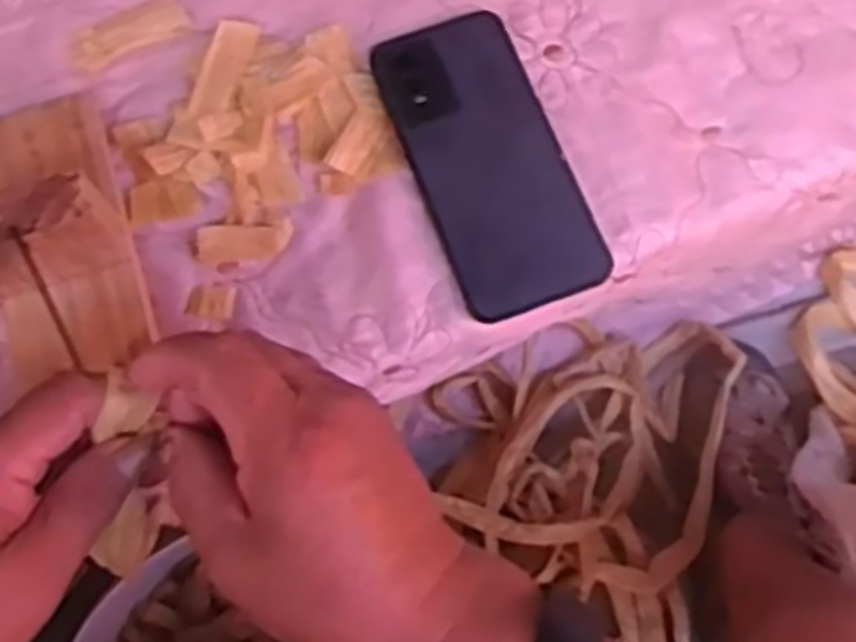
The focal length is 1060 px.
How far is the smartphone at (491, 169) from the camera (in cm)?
55.9
